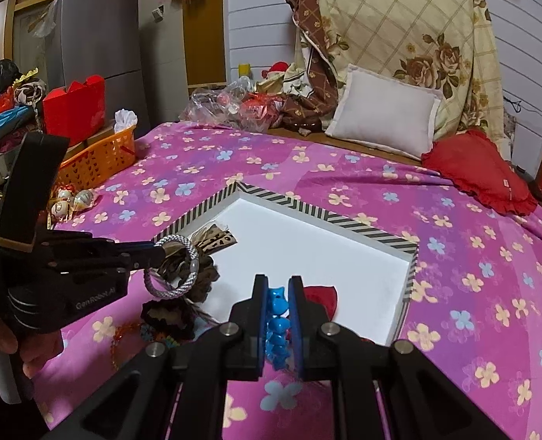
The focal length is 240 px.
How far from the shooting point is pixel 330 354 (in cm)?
6.4

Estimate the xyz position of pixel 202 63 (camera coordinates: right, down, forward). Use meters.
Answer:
(-0.416, -0.948, 1.179)

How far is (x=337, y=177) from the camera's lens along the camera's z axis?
1.564 ft

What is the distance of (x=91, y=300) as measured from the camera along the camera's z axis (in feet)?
0.324

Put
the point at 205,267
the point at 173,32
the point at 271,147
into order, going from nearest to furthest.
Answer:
the point at 205,267 < the point at 271,147 < the point at 173,32

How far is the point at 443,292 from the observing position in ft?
0.846

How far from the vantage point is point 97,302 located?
0.339ft

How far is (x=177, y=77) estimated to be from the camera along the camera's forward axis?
1330 mm

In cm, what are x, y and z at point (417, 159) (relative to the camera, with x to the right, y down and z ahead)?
(50.3, -20.9, 69.0)

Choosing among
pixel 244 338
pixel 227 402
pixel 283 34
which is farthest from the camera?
pixel 283 34

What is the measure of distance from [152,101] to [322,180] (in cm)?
171.1

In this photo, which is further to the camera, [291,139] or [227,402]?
[291,139]

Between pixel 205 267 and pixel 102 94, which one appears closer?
pixel 205 267

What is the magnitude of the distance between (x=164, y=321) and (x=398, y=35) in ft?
3.610

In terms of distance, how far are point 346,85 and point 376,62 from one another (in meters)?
0.177

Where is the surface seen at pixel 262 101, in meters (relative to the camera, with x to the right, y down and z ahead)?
(-0.039, -0.497, 0.916)

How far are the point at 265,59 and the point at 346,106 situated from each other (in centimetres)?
54.2

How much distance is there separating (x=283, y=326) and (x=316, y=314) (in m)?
0.035

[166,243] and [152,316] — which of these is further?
[152,316]

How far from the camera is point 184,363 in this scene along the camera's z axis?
0.193ft

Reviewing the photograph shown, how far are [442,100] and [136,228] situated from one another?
1.104m

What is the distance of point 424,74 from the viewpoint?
67.8 centimetres

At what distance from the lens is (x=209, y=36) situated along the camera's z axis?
1.052 m
